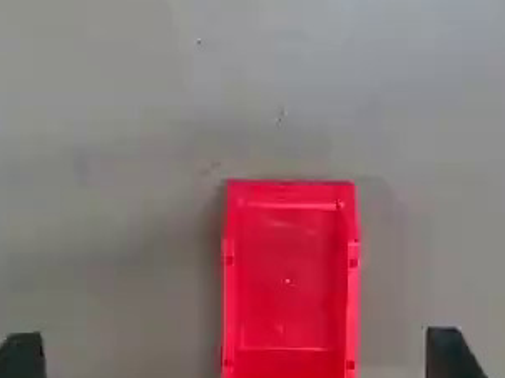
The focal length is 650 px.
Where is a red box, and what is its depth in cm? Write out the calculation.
Location: (291, 234)
Edges: (222, 291), (357, 292)
Apparent size = √((357 − 222)² + (292 − 291)²) = 135 px
True size ≈ 11.1 cm
Distance from the camera = focal length × true size / apparent size = 650 × 11.1 / 135 = 53.4 cm
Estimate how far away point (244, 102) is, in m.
0.59
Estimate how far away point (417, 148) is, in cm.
58.6
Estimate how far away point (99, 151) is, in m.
0.60
